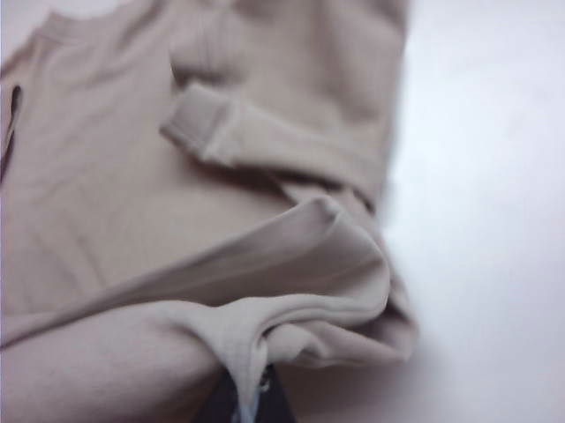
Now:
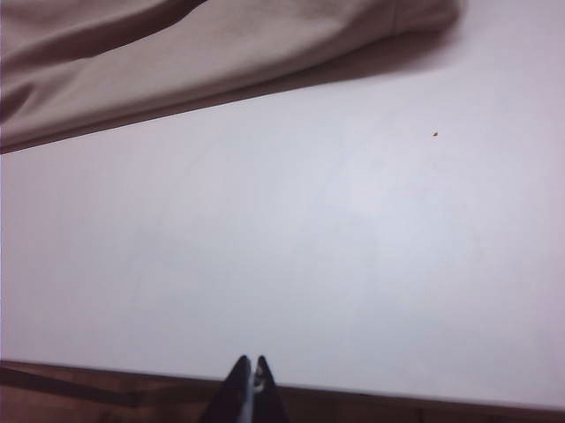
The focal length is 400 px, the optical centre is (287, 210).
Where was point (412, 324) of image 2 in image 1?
out of view
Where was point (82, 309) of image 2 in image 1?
out of view
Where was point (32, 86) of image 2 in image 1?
out of view
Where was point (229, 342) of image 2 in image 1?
out of view
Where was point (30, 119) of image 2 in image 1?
out of view
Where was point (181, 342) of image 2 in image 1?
out of view
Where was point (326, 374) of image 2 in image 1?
out of view
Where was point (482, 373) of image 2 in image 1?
out of view
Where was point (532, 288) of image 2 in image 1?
out of view
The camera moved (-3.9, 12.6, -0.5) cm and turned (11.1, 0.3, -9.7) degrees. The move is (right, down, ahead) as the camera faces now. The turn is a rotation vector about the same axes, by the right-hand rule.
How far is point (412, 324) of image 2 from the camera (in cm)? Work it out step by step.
Match in image 1: out of view, so can't triangulate
Estimated depth ≈ 15.4 cm
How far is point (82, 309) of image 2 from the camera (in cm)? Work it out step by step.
Match in image 1: out of view, so can't triangulate
Estimated depth ≈ 22.7 cm
